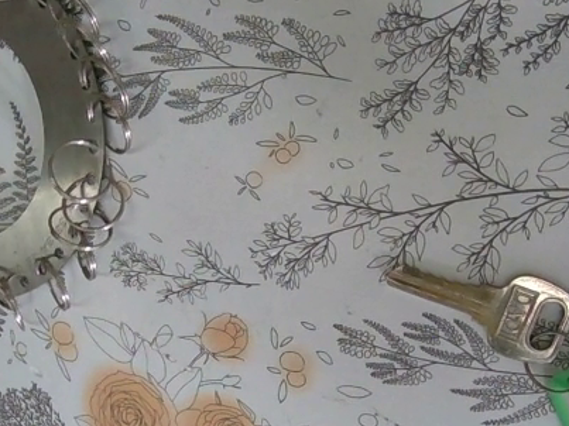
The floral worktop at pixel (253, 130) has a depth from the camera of 184 millimeters.
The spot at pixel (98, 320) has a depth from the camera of 211 millimeters.
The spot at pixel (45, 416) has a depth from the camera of 225 millimeters.
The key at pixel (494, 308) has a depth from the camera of 167 millimeters.
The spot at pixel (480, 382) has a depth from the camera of 172 millimeters.
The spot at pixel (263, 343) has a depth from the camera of 192 millimeters.
